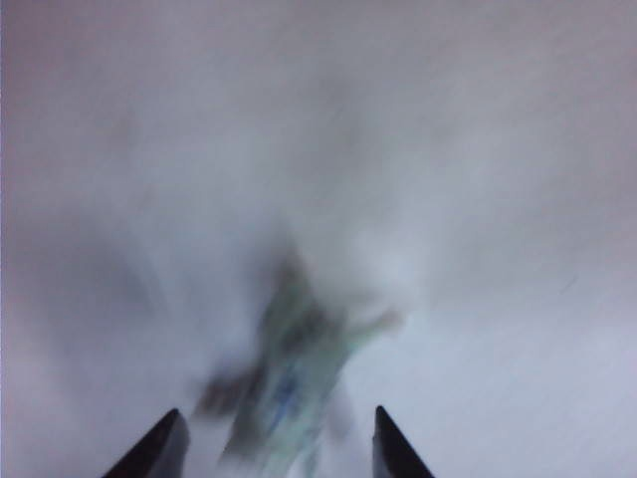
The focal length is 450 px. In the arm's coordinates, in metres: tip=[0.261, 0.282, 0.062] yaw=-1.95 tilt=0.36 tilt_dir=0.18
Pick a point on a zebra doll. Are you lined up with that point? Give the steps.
Zebra doll: pixel (300, 369)
Where the gripper would land: (317, 341)
Gap right in the image ≈ -0.005 m
Gap up in the image ≈ -0.009 m
Image right, in the arm's axes = (cos(yaw), sin(yaw)) = (cos(-1.95), sin(-1.95)) = (-0.370, -0.929)
Image up, in the arm's axes = (-sin(yaw), cos(yaw)) = (0.929, -0.370)
Move = gap right · image right + gap up · image up = -0.005 · (-0.370, -0.929) + (-0.009) · (0.929, -0.370) = (-0.007, 0.008) m
New position = tip + move = (0.261, 0.282) + (-0.007, 0.008) = (0.254, 0.290) m
Distance to move = √((-0.007)² + 0.008²) = 0.011 m
Lined up (within 0.02 m)? 0.011 < 0.02, so yes
